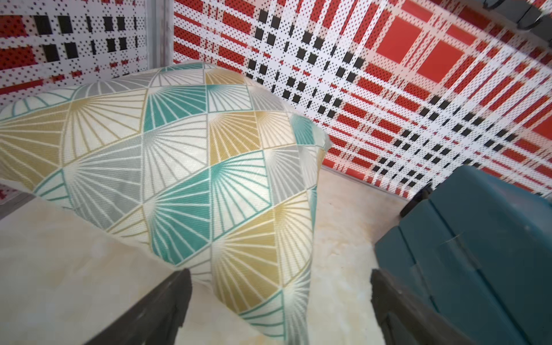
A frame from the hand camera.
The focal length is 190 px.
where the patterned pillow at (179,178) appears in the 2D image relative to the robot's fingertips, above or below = above
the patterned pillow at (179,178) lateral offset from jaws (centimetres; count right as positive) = -10.5
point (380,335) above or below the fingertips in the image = below
